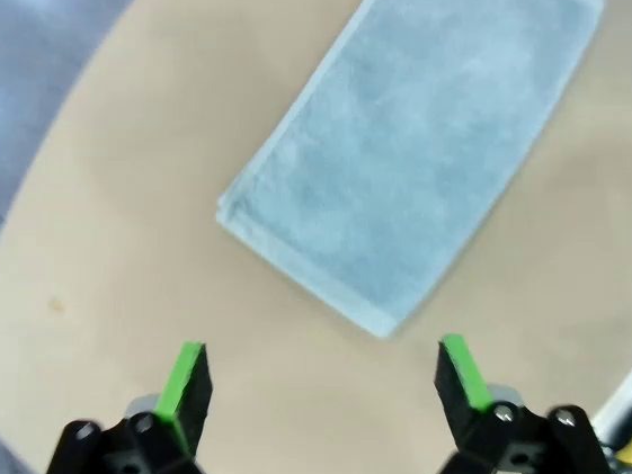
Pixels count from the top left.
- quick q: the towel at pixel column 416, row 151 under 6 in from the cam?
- No.
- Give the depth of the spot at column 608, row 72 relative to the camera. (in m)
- The depth is 0.277 m.
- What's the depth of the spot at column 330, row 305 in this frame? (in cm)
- 31.8 cm.
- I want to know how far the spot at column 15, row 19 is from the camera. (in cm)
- I'd say 116.8 cm.
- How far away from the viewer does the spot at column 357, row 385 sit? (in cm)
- I'd say 32.6 cm.
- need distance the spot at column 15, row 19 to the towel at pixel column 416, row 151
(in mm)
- About 1772 mm, straight-line.
